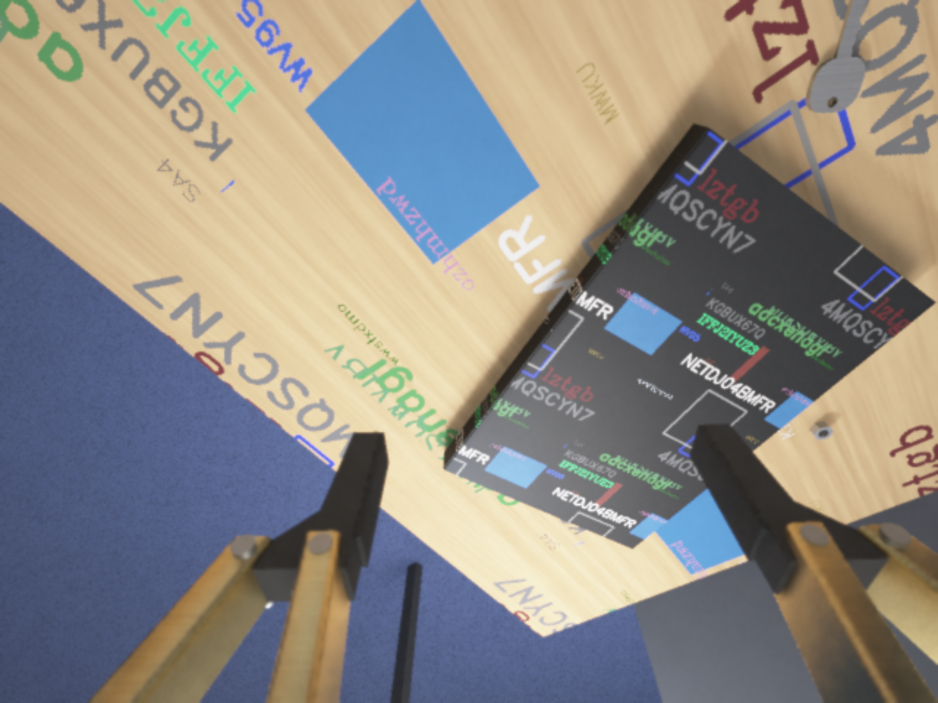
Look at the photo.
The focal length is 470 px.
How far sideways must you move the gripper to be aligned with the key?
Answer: That's 12.6 cm right.
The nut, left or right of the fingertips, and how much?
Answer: About 19.4 cm right, I think.
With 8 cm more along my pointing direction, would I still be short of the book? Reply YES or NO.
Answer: YES
